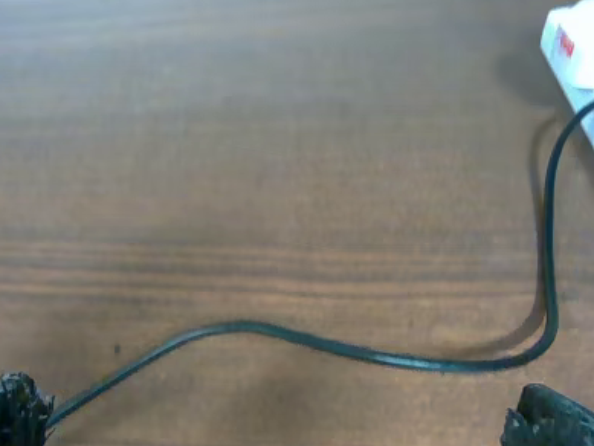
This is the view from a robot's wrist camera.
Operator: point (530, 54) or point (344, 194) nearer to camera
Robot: point (344, 194)
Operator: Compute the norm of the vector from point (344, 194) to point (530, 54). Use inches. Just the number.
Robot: 7.7
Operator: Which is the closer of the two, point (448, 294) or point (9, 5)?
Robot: point (448, 294)
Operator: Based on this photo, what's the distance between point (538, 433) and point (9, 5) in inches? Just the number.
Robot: 24.8
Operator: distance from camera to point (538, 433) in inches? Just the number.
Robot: 3.4
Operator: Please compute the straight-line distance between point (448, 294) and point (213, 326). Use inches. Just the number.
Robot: 4.2
